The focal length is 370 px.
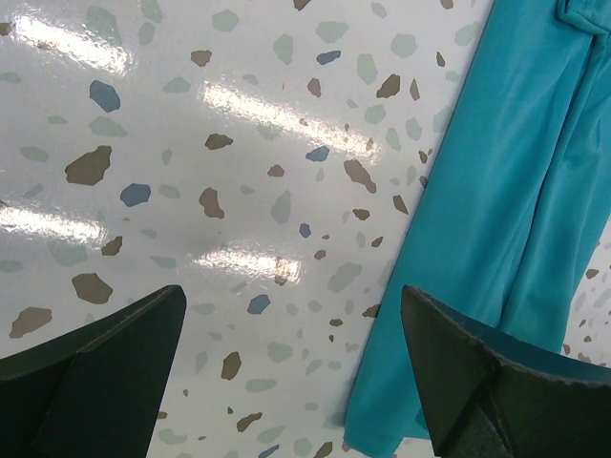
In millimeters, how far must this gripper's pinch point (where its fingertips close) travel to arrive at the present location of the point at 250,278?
93

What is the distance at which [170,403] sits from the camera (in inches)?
9.25

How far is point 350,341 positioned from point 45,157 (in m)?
0.220

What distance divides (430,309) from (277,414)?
197 millimetres

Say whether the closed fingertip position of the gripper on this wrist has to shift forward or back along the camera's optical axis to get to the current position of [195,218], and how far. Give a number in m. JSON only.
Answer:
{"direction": "forward", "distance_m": 0.067}

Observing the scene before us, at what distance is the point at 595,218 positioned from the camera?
33.7cm

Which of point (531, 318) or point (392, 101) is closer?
point (392, 101)

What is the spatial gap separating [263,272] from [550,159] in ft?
0.790

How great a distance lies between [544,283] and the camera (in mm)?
325

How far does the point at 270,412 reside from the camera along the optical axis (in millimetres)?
264

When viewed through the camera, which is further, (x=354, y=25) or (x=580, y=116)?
(x=580, y=116)

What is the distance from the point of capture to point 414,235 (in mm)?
269

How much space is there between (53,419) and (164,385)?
0.058m

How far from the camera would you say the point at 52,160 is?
0.604ft

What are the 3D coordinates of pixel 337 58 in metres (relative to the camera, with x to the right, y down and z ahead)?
(0.016, -0.105, 0.224)

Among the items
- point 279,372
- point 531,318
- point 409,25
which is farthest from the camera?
point 531,318

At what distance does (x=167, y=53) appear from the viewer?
0.629ft

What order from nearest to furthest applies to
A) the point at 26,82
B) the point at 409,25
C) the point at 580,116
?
the point at 26,82, the point at 409,25, the point at 580,116

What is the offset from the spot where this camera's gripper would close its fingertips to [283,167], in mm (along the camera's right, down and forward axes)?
(-9, -64, 79)

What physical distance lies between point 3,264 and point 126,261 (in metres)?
0.056

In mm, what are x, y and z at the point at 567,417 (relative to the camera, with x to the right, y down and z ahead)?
(38, 27, 54)

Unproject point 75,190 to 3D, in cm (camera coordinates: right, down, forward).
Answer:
(-12.2, -2.2, 19.0)

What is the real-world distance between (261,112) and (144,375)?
0.155 m

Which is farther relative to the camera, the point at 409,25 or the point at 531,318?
the point at 531,318

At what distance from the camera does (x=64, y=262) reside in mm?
196

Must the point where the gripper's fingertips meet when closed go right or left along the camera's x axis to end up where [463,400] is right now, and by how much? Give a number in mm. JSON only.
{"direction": "right", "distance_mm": 45}

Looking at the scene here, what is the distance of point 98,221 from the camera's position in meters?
0.198
